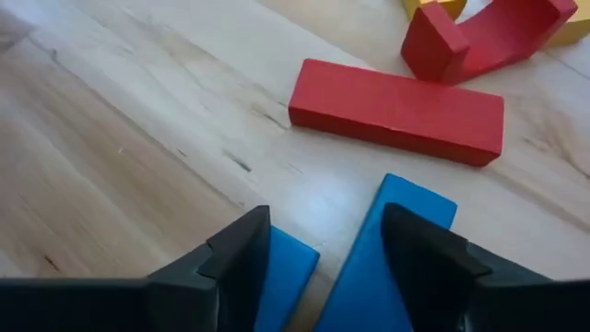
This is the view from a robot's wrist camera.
- am I lined up on the red block at column 396, row 100 to within 3 centimeters
(Y/N)
- N
- How far forward, along the gripper's axis, is the red block at column 396, row 100 from the tips of the jaws?
- ~3.7 centimeters
